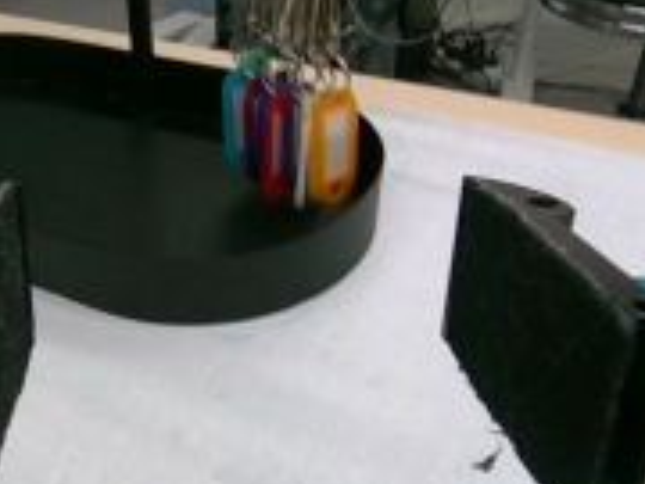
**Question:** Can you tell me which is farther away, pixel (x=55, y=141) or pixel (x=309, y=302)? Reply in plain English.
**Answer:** My answer is pixel (x=55, y=141).

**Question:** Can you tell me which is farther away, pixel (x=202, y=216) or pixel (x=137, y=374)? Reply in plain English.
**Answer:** My answer is pixel (x=202, y=216).

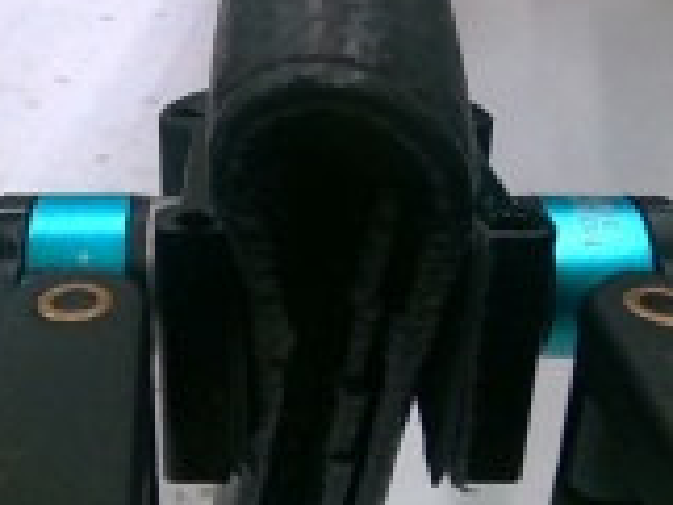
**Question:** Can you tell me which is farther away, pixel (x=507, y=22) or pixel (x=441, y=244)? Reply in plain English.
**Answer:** My answer is pixel (x=507, y=22).

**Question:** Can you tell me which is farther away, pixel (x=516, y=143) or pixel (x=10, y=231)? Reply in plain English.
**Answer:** My answer is pixel (x=516, y=143).

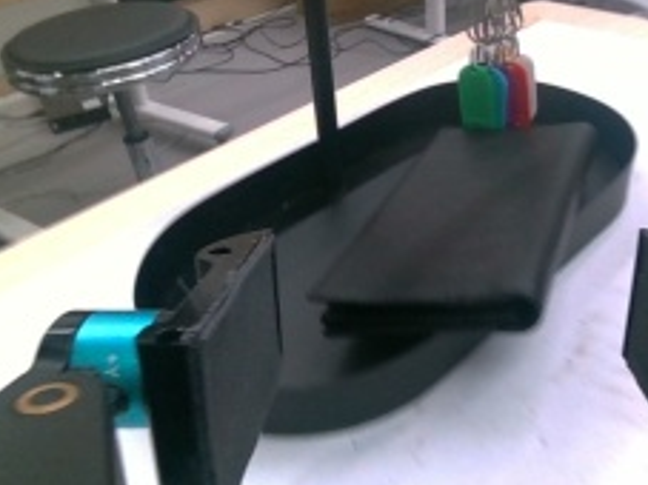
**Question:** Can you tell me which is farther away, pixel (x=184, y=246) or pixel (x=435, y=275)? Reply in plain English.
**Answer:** My answer is pixel (x=184, y=246).

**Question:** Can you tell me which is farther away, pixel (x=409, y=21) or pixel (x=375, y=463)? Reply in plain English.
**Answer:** My answer is pixel (x=409, y=21).

